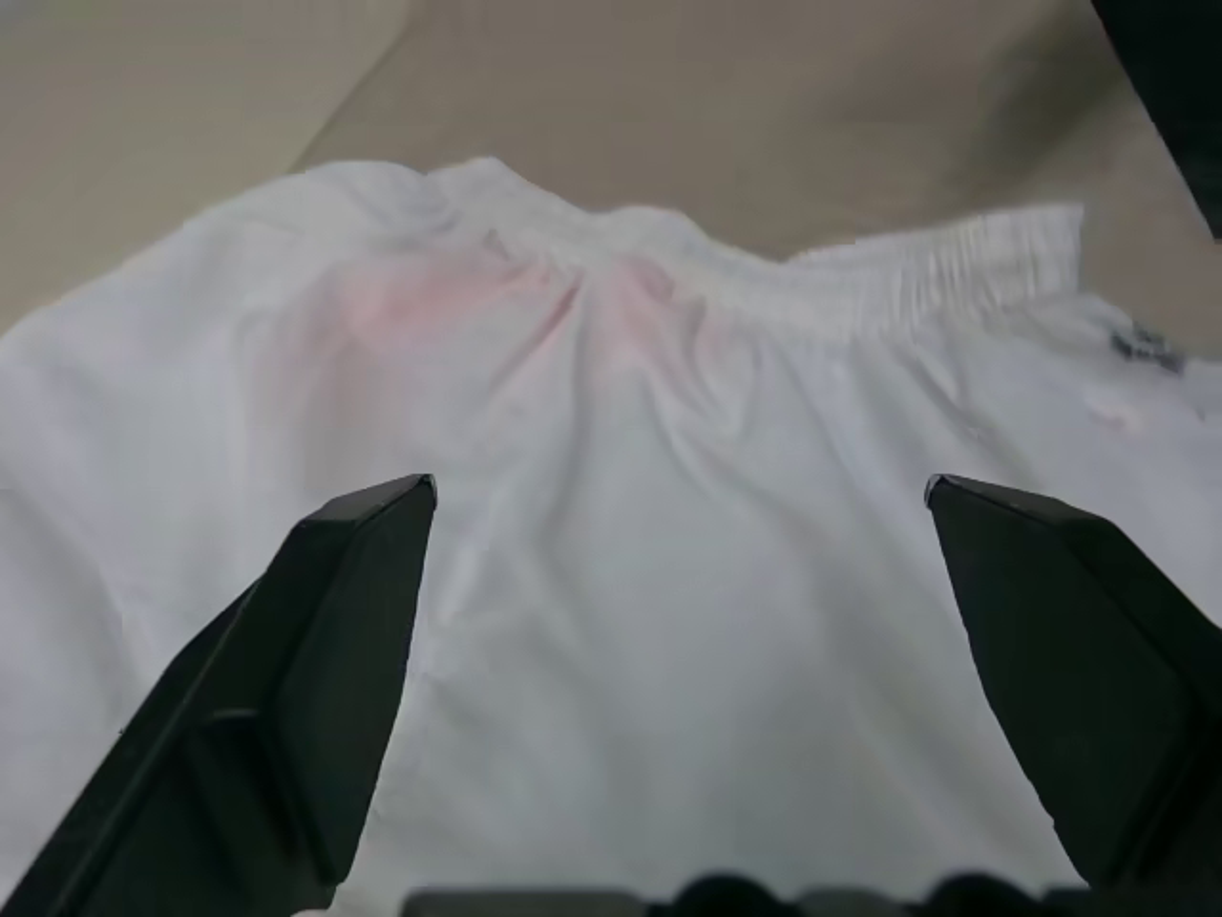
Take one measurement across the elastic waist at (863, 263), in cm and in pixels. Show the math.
Actual size ≈ 18.8 cm
Edge pixels: (504, 235), (1077, 280)
Size in pixels = √((1077 - 504)² + (280 - 235)²) = 575 px
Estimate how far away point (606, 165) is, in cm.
33.9
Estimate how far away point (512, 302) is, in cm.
26.0
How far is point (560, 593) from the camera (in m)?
0.20
